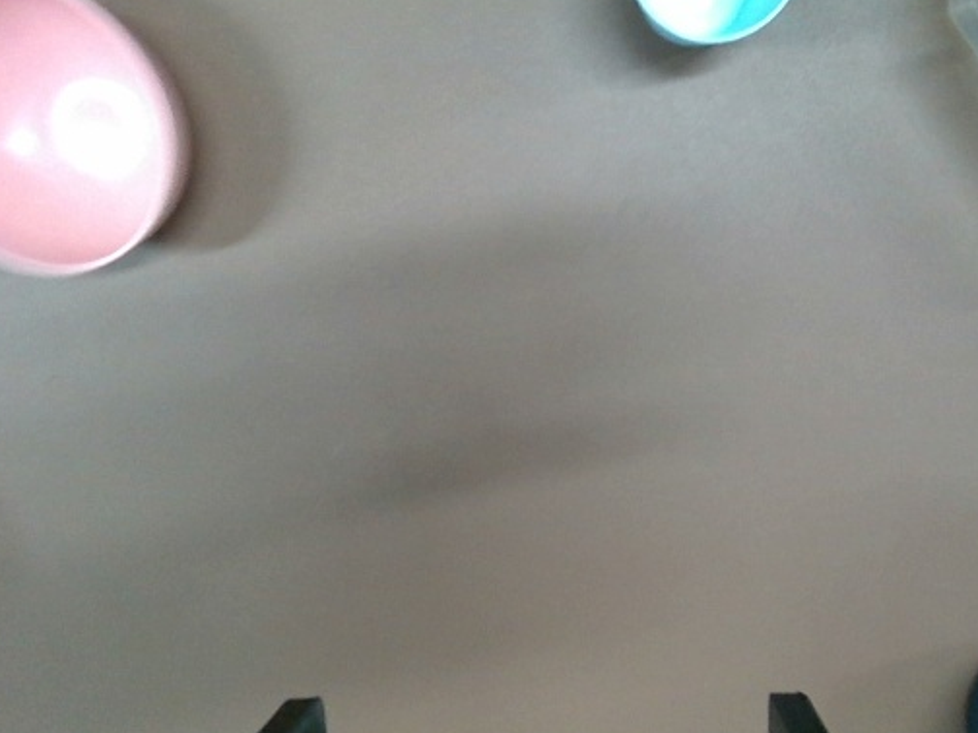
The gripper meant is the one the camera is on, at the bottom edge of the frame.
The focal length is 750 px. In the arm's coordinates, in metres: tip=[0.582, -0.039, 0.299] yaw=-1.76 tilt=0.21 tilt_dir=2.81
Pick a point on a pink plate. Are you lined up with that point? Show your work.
Pink plate: pixel (80, 128)
Spot straight below the gripper: (592, 367)
Offset right in the picture ≈ -0.274 m
Offset up in the picture ≈ 0.137 m
Picture right, in the arm's axes = (cos(yaw), sin(yaw)) = (cos(-1.76), sin(-1.76)) = (-0.188, -0.982)
Picture up, in the arm's axes = (-sin(yaw), cos(yaw)) = (0.982, -0.188)
Move = offset right · picture right + offset up · picture up = -0.274 · (-0.188, -0.982) + 0.137 · (0.982, -0.188) = (0.186, 0.243) m
New position = tip + move = (0.582, -0.039) + (0.186, 0.243) = (0.768, 0.204) m
Distance to move = √(0.186² + 0.243²) = 0.306 m
Lined up (within 0.02 m)? 0.306 ≥ 0.02, so no
